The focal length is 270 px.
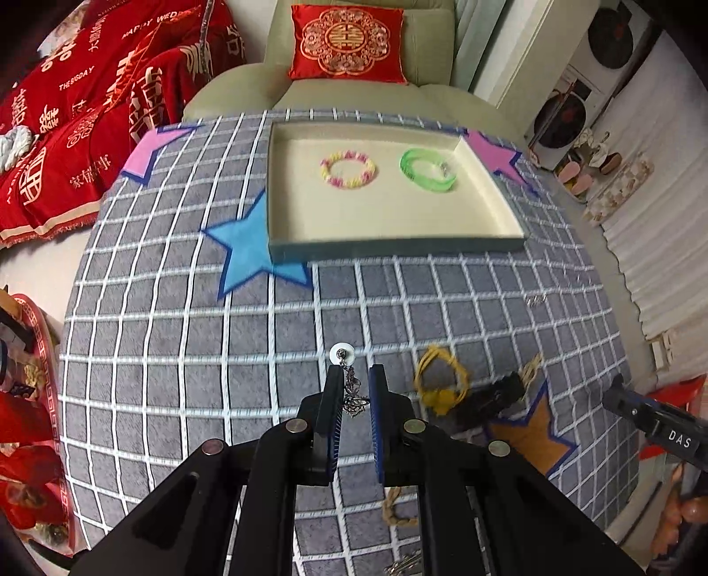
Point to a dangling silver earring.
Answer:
(349, 385)

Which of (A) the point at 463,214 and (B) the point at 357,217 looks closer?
(B) the point at 357,217

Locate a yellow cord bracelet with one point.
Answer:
(440, 383)

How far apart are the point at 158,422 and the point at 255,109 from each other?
65.7 centimetres

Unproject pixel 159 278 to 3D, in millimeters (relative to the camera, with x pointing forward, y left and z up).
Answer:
(212, 190, 24)

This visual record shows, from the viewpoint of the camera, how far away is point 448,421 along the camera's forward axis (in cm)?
20.5

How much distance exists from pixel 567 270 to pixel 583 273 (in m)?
0.052

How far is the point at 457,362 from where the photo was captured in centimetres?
23.0

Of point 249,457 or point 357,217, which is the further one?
point 357,217

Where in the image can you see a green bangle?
(427,169)

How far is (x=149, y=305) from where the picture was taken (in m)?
0.200

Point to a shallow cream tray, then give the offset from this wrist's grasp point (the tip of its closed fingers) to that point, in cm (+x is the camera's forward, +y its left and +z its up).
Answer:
(398, 246), offset (11.7, -3.9, 8.7)

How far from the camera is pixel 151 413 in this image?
0.538 feet

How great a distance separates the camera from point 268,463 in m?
0.060

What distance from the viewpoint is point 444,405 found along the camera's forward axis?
20.7cm

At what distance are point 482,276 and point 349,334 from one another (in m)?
0.164

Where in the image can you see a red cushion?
(348, 42)

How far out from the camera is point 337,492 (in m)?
0.169

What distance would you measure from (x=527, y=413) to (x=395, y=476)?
0.754ft

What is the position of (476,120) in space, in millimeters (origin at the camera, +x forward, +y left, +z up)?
(615, -350, 537)

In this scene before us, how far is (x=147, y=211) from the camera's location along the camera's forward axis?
0.240m
